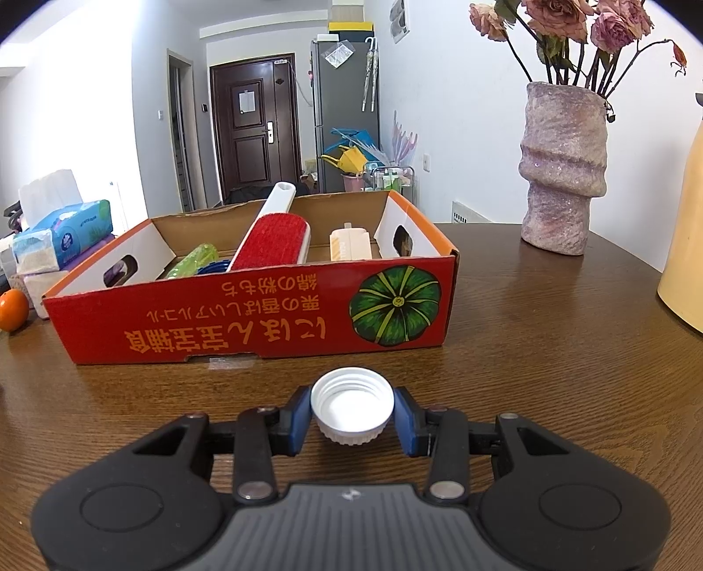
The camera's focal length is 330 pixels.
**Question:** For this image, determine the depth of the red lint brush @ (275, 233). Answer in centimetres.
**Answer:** 26.1 centimetres

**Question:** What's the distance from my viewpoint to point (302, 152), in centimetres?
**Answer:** 402.9 centimetres

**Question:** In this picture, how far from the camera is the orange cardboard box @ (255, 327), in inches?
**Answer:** 8.1 inches

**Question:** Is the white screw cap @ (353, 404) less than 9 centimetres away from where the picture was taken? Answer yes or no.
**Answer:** No

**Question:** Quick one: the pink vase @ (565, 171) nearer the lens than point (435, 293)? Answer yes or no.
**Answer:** No

